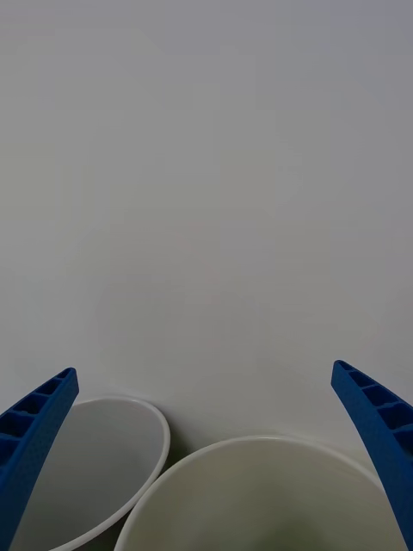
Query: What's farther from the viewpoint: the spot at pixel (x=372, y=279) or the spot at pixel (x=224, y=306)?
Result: the spot at pixel (x=224, y=306)
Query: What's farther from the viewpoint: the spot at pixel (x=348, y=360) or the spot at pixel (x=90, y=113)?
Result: the spot at pixel (x=90, y=113)
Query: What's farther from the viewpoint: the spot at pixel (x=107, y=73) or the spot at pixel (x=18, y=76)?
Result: the spot at pixel (x=18, y=76)
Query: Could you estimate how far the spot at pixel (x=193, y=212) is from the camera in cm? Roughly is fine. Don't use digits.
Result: thirty centimetres
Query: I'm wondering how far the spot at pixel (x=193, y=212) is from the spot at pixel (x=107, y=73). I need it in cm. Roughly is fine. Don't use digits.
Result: fifteen centimetres
